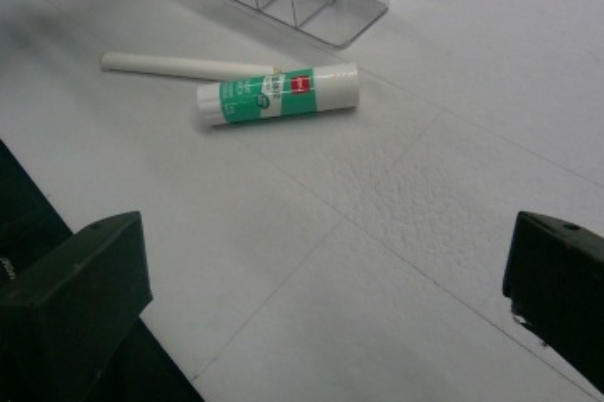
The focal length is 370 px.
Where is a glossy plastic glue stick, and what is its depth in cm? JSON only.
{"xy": [319, 88], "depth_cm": 21.1}
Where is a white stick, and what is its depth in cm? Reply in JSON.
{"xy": [174, 66], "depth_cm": 26.1}
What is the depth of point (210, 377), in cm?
16.6
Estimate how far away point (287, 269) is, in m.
0.184
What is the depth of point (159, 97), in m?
0.260
